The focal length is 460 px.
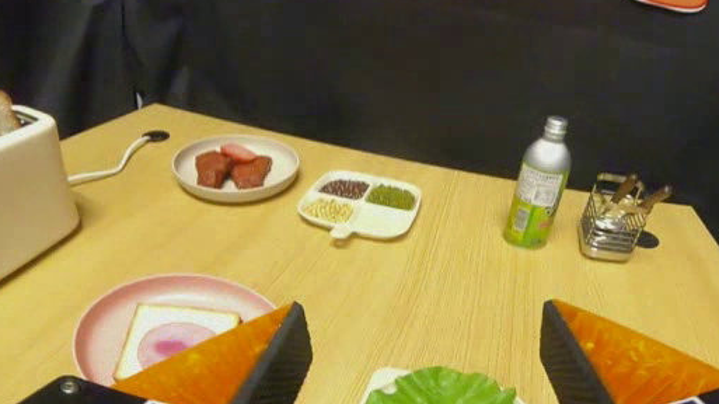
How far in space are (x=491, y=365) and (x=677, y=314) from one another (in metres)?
0.26

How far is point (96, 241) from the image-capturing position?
53.6 cm

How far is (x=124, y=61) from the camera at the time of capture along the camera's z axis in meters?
1.14

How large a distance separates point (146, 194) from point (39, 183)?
0.743 ft

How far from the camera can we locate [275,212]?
0.66 metres

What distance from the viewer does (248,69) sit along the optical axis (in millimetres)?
1035

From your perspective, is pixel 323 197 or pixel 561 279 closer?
pixel 561 279

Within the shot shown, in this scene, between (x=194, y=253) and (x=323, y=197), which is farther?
(x=323, y=197)

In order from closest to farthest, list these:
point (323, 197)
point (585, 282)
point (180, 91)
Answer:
point (585, 282)
point (323, 197)
point (180, 91)

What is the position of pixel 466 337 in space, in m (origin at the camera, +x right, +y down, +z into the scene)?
(0.103, 0.163, 0.449)

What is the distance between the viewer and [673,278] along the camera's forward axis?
516 millimetres

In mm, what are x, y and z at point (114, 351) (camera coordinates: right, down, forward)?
(-231, 169, 365)

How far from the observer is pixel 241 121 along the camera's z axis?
113.6cm

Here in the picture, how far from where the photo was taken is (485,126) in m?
0.84

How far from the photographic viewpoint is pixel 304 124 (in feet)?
3.40

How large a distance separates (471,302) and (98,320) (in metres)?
0.39

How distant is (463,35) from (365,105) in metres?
0.27

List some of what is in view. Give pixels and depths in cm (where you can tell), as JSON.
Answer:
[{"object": "wooden table", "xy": [388, 300], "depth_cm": 49.9}, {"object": "pink plate", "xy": [111, 321], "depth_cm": 39.2}, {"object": "white cord", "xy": [115, 163]}, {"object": "small wire basket", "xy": [615, 218]}, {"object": "white divided dish", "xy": [360, 206], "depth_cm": 65.6}, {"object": "round plate", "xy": [236, 169], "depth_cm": 72.9}]
